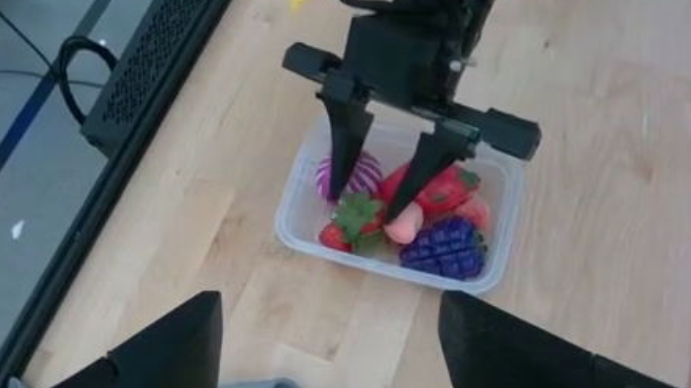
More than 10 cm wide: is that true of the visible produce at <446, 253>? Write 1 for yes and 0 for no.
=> 0
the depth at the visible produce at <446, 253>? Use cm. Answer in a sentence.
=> In camera coordinates, the visible produce at <446, 253> has a depth of 37 cm.
